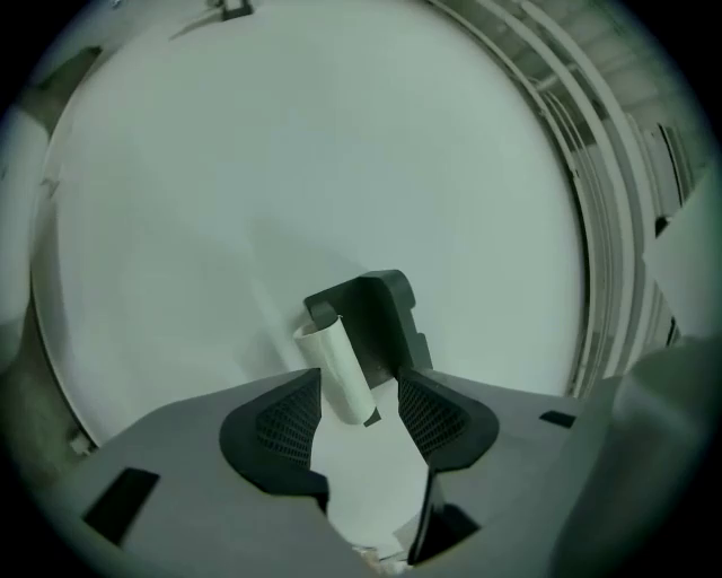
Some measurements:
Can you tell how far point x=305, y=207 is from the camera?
around 20.5 cm
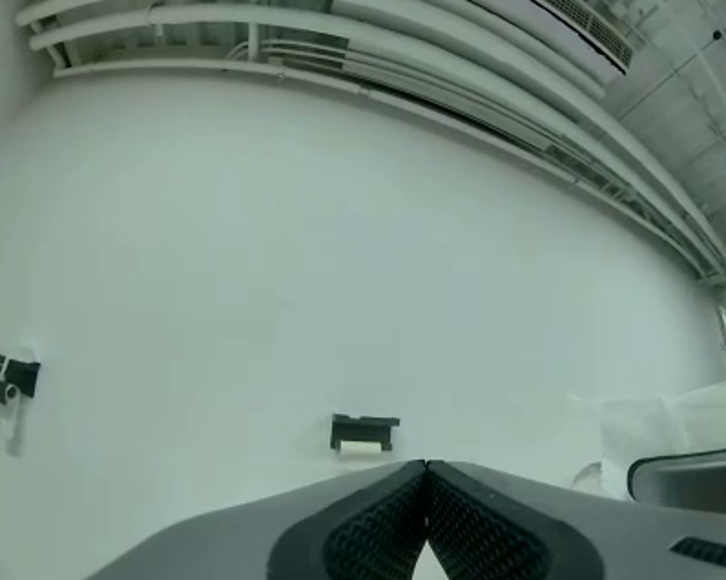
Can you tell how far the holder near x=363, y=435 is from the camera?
around 73.1 cm
